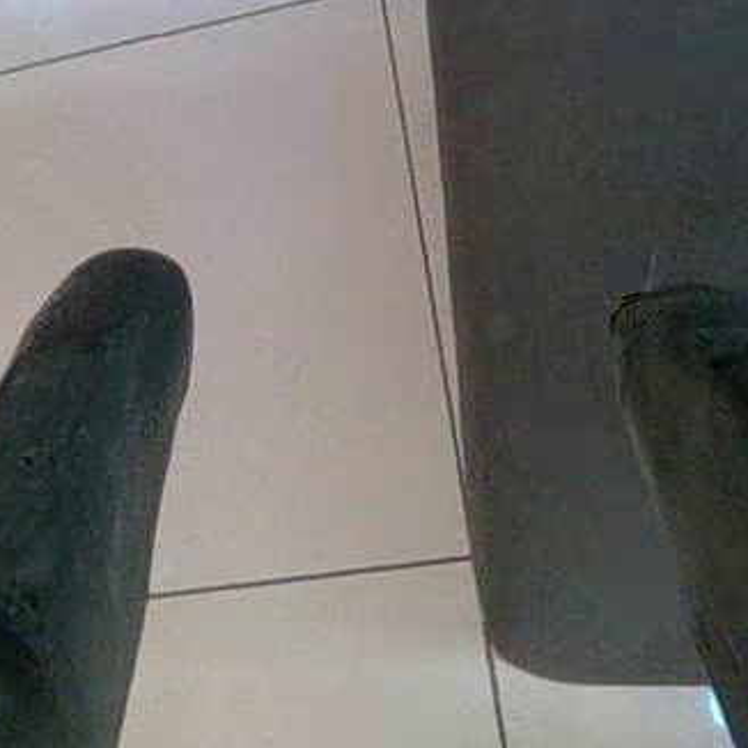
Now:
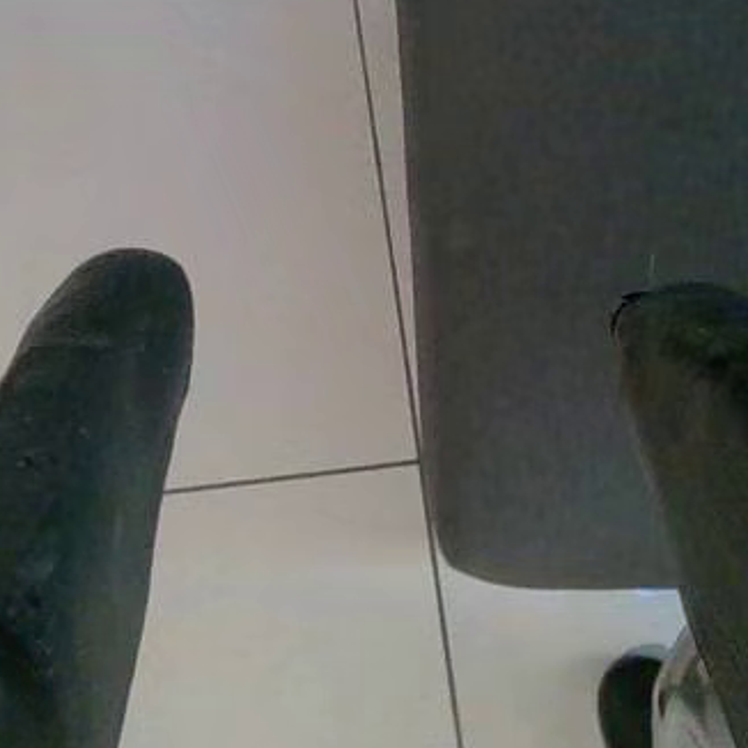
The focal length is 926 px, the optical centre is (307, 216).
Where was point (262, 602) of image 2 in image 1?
[314, 706]
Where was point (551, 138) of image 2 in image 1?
[587, 229]
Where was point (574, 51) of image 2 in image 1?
[606, 145]
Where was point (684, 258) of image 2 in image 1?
hidden
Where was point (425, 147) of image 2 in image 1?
[465, 240]
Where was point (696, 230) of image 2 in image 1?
hidden
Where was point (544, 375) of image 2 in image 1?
[587, 461]
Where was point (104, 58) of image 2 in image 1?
[159, 160]
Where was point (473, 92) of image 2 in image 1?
[510, 186]
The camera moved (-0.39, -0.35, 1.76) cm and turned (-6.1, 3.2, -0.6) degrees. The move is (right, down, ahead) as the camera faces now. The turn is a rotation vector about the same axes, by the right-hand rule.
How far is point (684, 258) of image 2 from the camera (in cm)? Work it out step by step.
Same point in image 1: hidden, so can't triangulate
Depth by eye ≈ 36.8 cm
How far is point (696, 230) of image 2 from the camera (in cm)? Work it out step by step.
Same point in image 1: hidden, so can't triangulate
Depth by eye ≈ 36.9 cm
